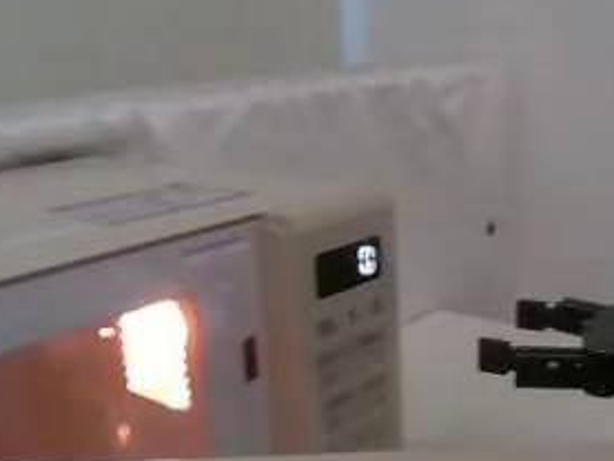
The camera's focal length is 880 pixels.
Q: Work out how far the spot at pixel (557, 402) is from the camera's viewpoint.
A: 81.0 cm or so.
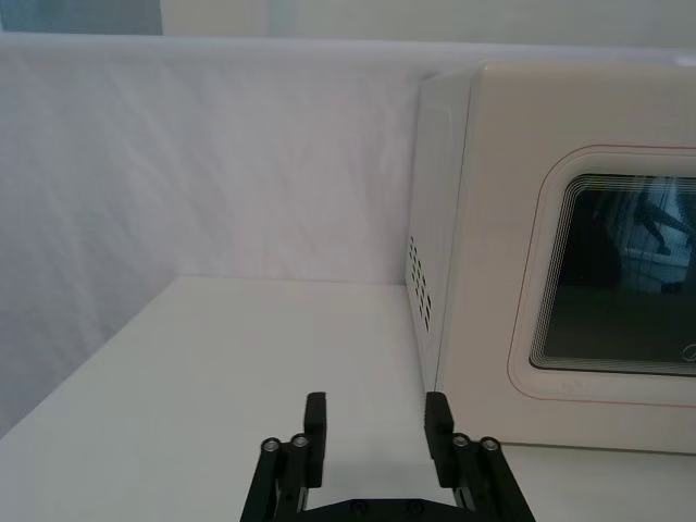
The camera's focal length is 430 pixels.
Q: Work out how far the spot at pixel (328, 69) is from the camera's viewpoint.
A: 47.6 cm or so.
